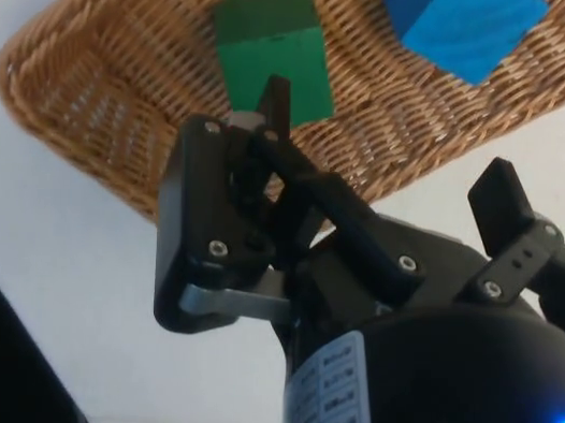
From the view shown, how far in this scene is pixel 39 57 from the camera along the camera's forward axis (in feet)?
0.981

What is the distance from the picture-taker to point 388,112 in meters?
0.372

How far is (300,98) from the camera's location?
314 millimetres

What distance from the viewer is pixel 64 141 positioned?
0.329 meters

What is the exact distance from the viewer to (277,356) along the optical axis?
0.580 m

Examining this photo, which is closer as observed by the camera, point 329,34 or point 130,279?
point 329,34

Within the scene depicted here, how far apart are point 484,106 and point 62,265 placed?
0.319m

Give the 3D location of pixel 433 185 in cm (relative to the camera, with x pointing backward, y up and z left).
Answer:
(-44.7, 1.8, -10.4)

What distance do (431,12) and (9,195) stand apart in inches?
11.79

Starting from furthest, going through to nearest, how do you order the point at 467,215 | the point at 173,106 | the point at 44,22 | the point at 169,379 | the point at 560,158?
the point at 169,379 → the point at 467,215 → the point at 560,158 → the point at 173,106 → the point at 44,22

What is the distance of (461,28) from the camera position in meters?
0.295

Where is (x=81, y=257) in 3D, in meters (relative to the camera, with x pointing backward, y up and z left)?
(-0.483, -0.033, 0.147)

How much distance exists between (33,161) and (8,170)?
0.019 meters

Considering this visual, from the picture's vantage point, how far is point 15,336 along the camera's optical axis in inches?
65.57

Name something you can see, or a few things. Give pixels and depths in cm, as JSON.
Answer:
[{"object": "wicker basket", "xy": [78, 88], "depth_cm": 34.4}, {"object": "green block", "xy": [273, 46], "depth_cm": 29.5}, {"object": "blue block", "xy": [467, 11], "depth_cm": 28.8}]

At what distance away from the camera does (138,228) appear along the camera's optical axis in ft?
1.523

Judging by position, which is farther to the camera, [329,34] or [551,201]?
[551,201]

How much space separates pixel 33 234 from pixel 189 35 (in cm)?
20.4
